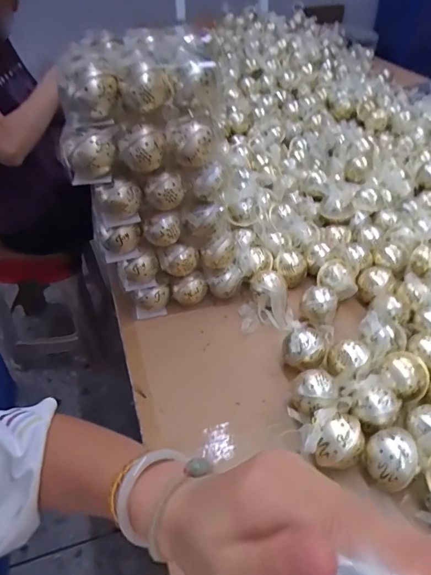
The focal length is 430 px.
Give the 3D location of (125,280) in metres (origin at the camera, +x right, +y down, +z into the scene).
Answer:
(-0.126, -0.010, 0.596)

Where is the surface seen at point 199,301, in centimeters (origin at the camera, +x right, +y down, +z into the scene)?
(-2.4, 2.2, 65.4)

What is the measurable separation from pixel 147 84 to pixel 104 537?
115.9 centimetres

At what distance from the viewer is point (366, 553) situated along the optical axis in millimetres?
367

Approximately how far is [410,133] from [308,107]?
0.25m

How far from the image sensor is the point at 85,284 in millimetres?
1383

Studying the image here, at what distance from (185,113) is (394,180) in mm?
520

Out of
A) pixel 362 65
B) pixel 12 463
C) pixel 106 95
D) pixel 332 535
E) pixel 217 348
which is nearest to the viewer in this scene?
pixel 332 535

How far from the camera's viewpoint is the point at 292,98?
1.07 metres

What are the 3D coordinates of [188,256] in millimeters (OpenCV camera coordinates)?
(-37, -42, 589)

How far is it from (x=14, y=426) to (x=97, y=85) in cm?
32.7

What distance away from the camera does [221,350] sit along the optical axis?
1.955 feet

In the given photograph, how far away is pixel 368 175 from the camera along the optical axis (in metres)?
0.81

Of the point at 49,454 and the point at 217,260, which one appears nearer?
the point at 49,454

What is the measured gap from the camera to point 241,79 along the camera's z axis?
1103mm

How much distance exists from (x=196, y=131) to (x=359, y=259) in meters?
0.34

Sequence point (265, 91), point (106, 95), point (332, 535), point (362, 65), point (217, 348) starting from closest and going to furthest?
1. point (332, 535)
2. point (106, 95)
3. point (217, 348)
4. point (265, 91)
5. point (362, 65)

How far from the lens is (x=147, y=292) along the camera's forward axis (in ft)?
2.03

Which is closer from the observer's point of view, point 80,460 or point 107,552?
point 80,460

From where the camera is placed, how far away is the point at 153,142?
18.28 inches

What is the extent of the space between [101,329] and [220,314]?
0.96 meters

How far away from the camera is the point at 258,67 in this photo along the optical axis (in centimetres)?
108.9

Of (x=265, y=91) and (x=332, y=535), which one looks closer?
(x=332, y=535)
